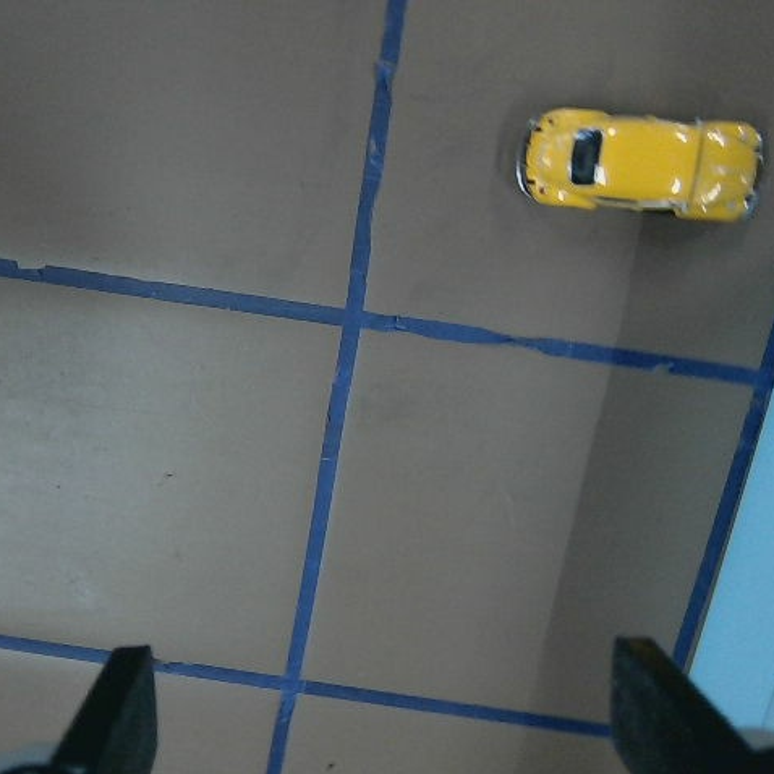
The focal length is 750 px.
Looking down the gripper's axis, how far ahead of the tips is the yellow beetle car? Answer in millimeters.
233

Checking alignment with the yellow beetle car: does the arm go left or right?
right

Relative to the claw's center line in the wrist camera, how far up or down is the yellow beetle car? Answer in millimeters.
148 up

